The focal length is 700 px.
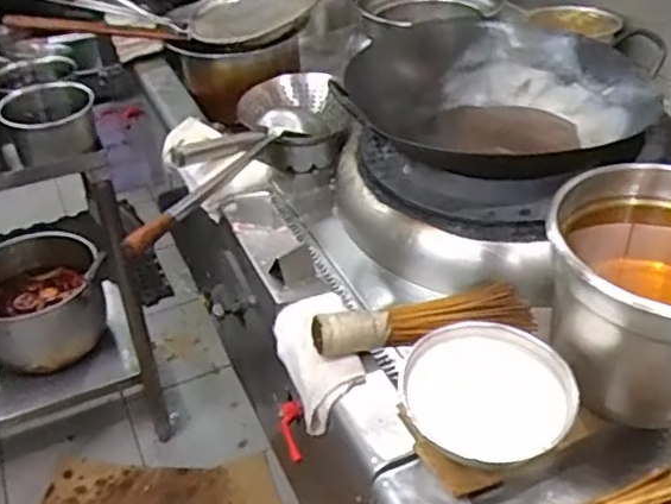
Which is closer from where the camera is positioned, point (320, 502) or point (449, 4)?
point (320, 502)

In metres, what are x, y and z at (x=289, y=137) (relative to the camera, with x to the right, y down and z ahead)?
(-0.078, -0.193, 1.186)

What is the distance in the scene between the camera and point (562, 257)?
0.690 meters

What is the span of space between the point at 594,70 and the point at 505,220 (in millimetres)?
346

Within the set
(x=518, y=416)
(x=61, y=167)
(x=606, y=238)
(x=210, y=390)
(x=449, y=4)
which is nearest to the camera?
(x=518, y=416)

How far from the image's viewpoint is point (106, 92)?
6.105ft

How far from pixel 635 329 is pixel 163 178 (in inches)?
53.16

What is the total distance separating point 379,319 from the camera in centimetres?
82.8

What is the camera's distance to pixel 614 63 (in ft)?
3.578

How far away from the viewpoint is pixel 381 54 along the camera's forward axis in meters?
1.038

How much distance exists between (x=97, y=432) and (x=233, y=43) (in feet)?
3.243

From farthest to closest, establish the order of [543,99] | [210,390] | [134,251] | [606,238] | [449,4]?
[210,390], [449,4], [543,99], [134,251], [606,238]

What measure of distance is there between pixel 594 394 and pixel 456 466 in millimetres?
168

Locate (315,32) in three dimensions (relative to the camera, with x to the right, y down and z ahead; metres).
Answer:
(-0.047, -0.512, 1.643)

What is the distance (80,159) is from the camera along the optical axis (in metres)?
1.289

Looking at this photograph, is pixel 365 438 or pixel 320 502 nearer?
pixel 365 438

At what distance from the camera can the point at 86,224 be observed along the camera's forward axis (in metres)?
2.206

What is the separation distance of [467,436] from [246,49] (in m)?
0.855

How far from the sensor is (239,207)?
1.003m

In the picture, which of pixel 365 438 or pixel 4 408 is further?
pixel 4 408

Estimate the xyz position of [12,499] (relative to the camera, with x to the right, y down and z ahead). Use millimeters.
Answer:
(-715, 548, 1550)

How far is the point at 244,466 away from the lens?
1.665 meters

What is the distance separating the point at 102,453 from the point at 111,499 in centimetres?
11.8
